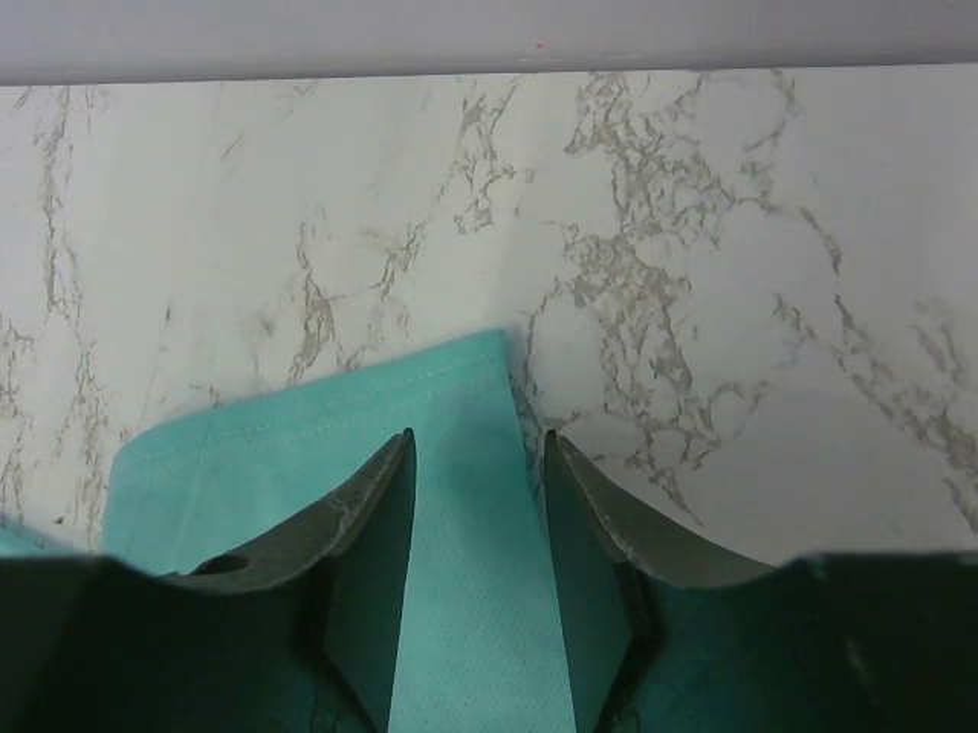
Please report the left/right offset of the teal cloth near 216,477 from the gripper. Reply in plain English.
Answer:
Probably 9.0cm left.
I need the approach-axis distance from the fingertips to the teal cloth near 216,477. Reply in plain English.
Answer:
2.3cm more.
